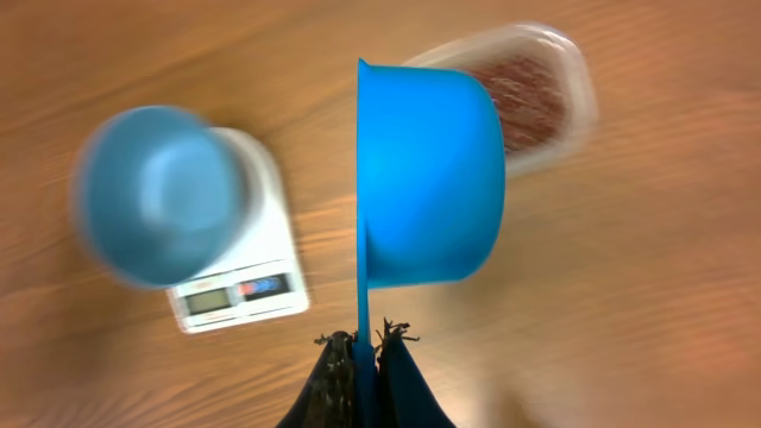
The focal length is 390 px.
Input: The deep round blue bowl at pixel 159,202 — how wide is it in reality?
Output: The estimated width of the deep round blue bowl at pixel 159,202 is 6.3 in.
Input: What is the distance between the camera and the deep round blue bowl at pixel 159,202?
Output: From the viewpoint of this photo, the deep round blue bowl at pixel 159,202 is 16.6 in away.
